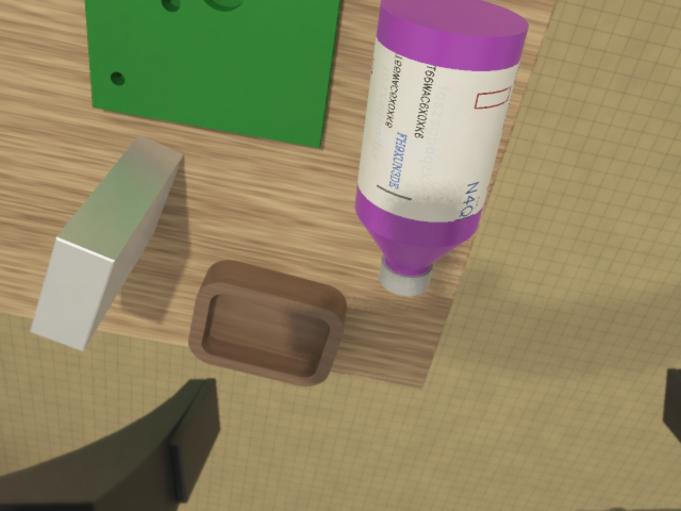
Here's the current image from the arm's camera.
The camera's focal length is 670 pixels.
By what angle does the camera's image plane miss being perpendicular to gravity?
35 deg.
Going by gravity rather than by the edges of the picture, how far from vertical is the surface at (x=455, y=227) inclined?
58 deg.
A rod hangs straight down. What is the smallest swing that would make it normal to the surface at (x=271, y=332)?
0 deg.
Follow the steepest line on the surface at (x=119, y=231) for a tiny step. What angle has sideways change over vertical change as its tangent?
0 deg.
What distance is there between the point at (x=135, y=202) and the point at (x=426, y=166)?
14.8 centimeters.
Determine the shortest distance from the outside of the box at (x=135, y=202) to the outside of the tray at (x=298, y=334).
4.1 centimeters.
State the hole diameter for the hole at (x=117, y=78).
0.8 centimeters.
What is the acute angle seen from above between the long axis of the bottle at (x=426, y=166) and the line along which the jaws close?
81 deg.
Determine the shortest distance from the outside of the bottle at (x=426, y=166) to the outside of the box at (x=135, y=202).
10.3 centimeters.
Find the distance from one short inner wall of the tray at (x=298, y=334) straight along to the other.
7.8 centimeters.
